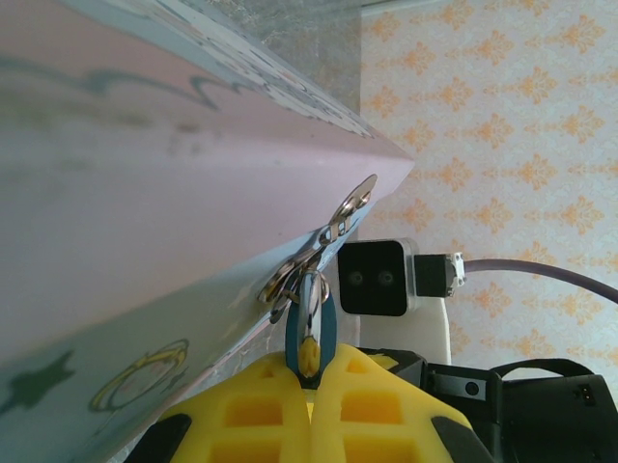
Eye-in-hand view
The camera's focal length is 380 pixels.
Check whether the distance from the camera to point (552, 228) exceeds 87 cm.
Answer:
No
